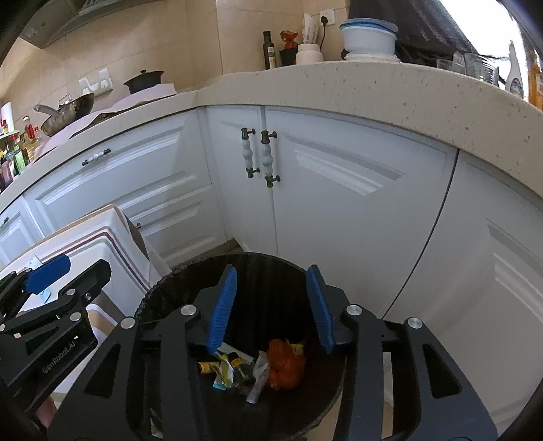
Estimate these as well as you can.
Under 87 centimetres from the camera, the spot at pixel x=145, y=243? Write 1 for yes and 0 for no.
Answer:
1
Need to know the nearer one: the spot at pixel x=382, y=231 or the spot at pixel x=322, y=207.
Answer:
The spot at pixel x=382, y=231
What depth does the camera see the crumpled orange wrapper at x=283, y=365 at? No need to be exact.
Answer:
Approx. 28 centimetres
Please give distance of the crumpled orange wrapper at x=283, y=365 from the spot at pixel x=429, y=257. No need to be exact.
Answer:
Approx. 27 centimetres
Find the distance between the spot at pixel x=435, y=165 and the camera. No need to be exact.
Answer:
Approx. 16 centimetres
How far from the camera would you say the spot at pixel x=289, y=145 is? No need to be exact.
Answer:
Approx. 35 centimetres
